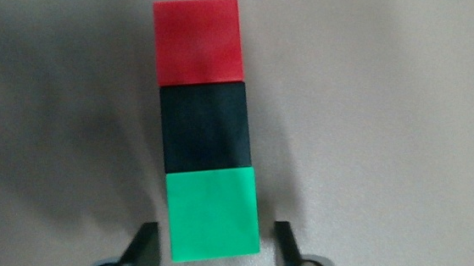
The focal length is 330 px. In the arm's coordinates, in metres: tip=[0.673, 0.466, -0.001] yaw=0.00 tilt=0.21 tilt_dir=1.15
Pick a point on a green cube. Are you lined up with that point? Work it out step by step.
Green cube: pixel (212, 215)
Going straight down, the gripper lands at: (216, 236)
Error right in the picture ≈ -0.002 m
Error up in the picture ≈ 0.020 m
Picture right, in the arm's axes = (cos(yaw), sin(yaw)) = (cos(0.00), sin(0.00)) = (1.000, 0.000)
Picture up, in the arm's axes = (-sin(yaw), cos(yaw)) = (0.000, 1.000)
Move = error right × picture right + error up × picture up = -0.002 × (1.000, 0.000) + 0.020 × (0.000, 1.000) = (-0.002, 0.020) m
Target = tip + move = (0.673, 0.466) + (-0.002, 0.020) = (0.671, 0.486) m
Distance to move = √((-0.002)² + 0.020²) = 0.02010 m
Lined up (within 0.02 m)? 0.02010 ≥ 0.02, so no
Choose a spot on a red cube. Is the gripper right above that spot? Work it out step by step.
Red cube: pixel (197, 39)
Going straight down, the gripper lands at: (216, 236)
Error right in the picture ≈ -0.008 m
Error up in the picture ≈ 0.087 m
Picture right, in the arm's axes = (cos(yaw), sin(yaw)) = (cos(0.00), sin(0.00)) = (1.000, 0.000)
Picture up, in the arm's axes = (-sin(yaw), cos(yaw)) = (0.000, 1.000)
Move = error right × picture right + error up × picture up = -0.008 × (1.000, 0.000) + 0.087 × (0.000, 1.000) = (-0.008, 0.087) m
Target = tip + move = (0.673, 0.466) + (-0.008, 0.087) = (0.665, 0.553) m
Distance to move = √((-0.008)² + 0.087²) = 0.087 m
Lined up (within 0.02 m)? 0.087 ≥ 0.02, so no
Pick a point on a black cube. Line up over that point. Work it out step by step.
Black cube: pixel (205, 126)
Going straight down, the gripper lands at: (216, 236)
Error right in the picture ≈ -0.005 m
Error up in the picture ≈ 0.053 m
Picture right, in the arm's axes = (cos(yaw), sin(yaw)) = (cos(0.00), sin(0.00)) = (1.000, 0.000)
Picture up, in the arm's axes = (-sin(yaw), cos(yaw)) = (0.000, 1.000)
Move = error right × picture right + error up × picture up = -0.005 × (1.000, 0.000) + 0.053 × (0.000, 1.000) = (-0.005, 0.053) m
Target = tip + move = (0.673, 0.466) + (-0.005, 0.053) = (0.668, 0.519) m
Distance to move = √((-0.005)² + 0.053²) = 0.053 m
Lined up before moving (within 0.02 m)? 0.053 ≥ 0.02, so no
